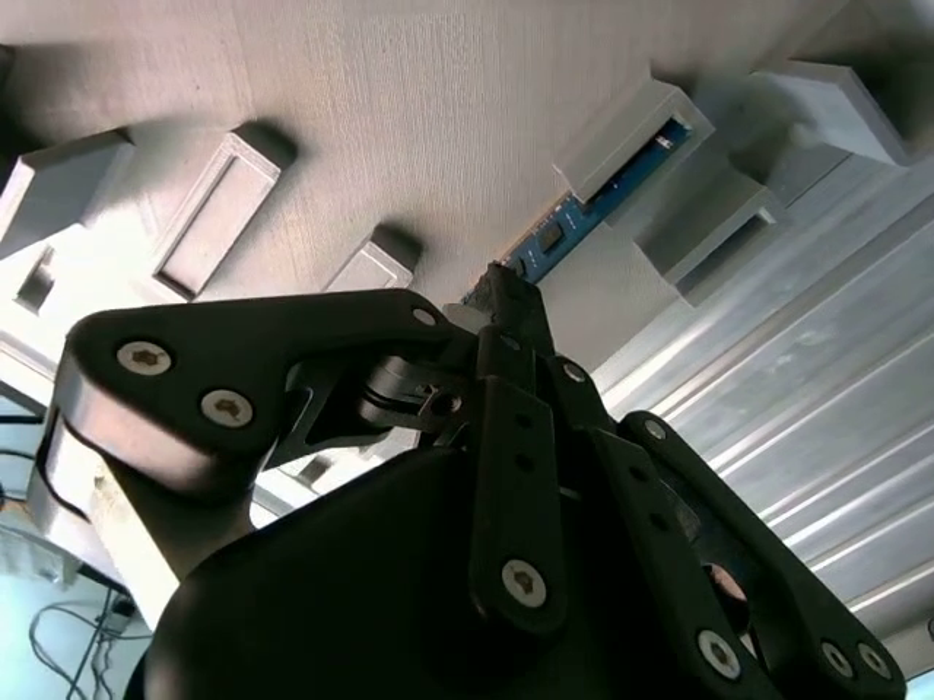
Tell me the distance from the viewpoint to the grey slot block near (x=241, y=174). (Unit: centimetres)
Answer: about 16.2 cm
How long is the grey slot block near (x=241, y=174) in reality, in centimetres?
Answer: about 5.7 cm
